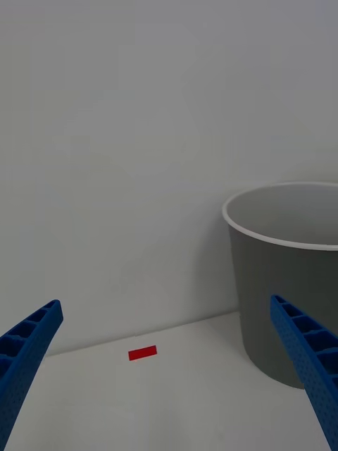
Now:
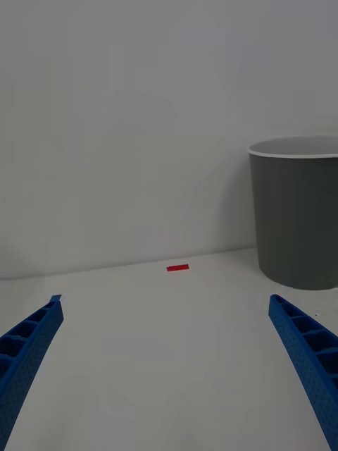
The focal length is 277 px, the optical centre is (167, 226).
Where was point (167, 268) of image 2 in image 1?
[129, 354]
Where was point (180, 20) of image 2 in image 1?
[125, 40]
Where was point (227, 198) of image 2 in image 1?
[199, 260]
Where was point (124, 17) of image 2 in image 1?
[42, 35]
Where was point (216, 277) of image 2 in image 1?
[192, 369]
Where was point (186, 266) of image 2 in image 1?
[154, 350]
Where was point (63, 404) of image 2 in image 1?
out of view
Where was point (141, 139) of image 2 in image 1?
[82, 198]
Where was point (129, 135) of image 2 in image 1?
[64, 195]
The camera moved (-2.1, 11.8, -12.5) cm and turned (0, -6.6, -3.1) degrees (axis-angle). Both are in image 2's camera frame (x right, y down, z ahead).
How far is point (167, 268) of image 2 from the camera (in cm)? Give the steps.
In image 1: (129, 354)
Lens distortion: small
Without the rotation = (129, 354) rotated by (0, 6.6, 3.1) degrees = (154, 351)
Disparity in y = 351 - 268 = 83 px
Pixels from centre = 351 - 226 = 125 px
Depth = (focal length × move down - pixels from centre × move ahead) / disparity = (277 × 11.8 - 125 × (-12.5)) / 83 = (3268.6 - (-1562.5)) / 83 = 4831.1 / 83 = 58.2 cm
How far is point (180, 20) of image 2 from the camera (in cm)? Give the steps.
In image 1: (125, 40)
Lens distortion: too large to triangulate
Depth ≈ 44.0 cm
